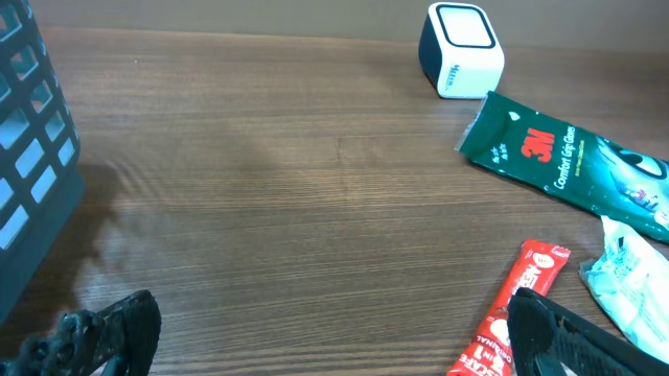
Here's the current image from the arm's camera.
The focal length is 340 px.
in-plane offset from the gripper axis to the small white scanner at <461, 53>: right: 6.3 inches, then up: 1.5 inches
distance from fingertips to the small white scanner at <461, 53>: 16.8 inches
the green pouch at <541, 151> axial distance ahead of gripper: 10.6 inches
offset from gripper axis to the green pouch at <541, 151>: right: 8.6 inches, then down: 2.0 inches
